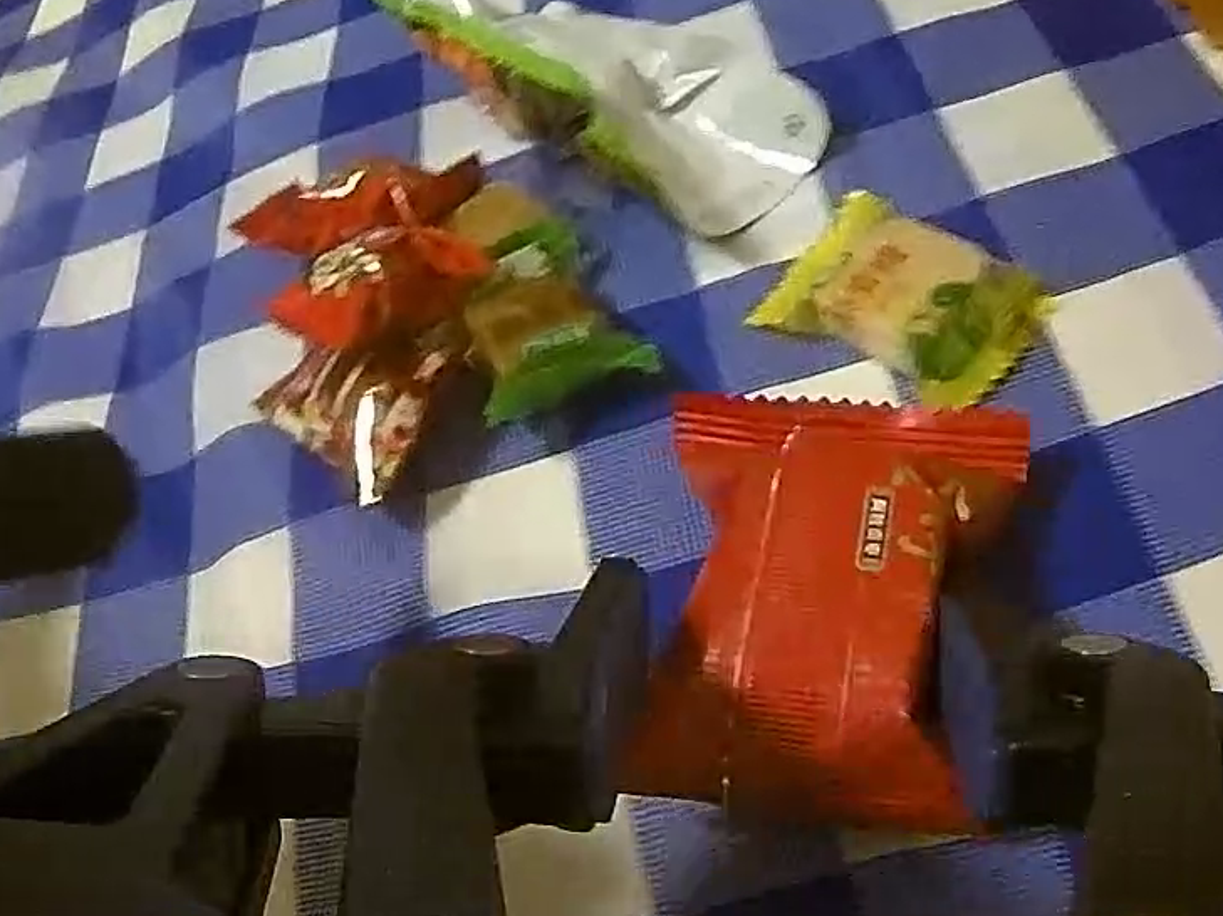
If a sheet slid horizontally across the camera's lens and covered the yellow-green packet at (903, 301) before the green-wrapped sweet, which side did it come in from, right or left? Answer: right
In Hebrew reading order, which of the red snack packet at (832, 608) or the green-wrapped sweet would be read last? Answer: the green-wrapped sweet
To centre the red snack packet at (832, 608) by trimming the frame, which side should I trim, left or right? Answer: left
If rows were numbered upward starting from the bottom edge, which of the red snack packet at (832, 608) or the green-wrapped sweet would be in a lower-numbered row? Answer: the red snack packet
